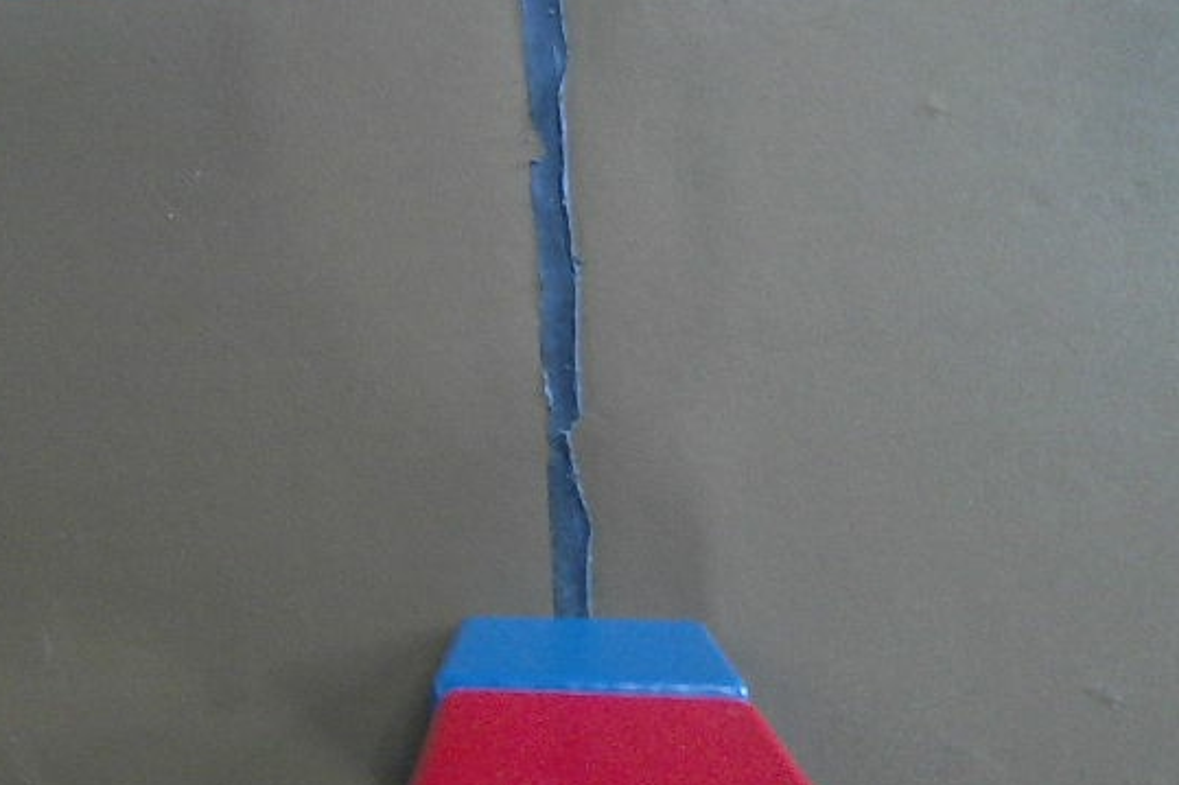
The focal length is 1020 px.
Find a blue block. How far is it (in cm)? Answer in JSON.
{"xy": [611, 657], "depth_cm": 18.0}
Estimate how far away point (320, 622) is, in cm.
21.1
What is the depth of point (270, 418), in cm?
21.3
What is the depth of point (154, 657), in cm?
21.1
